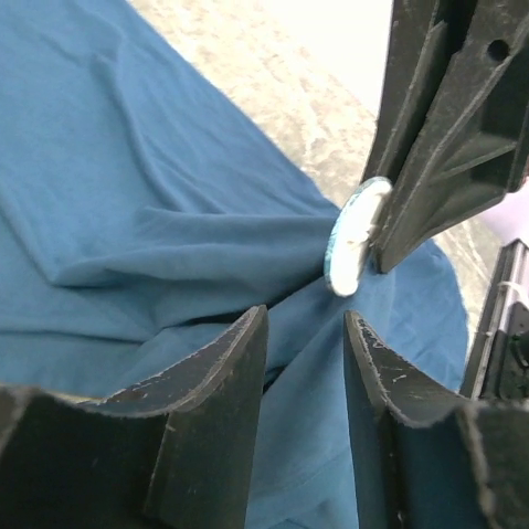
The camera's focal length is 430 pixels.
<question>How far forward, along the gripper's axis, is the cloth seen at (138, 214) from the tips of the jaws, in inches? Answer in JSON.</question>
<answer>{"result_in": 6.7}</answer>
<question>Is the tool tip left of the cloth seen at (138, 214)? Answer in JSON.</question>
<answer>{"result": false}</answer>
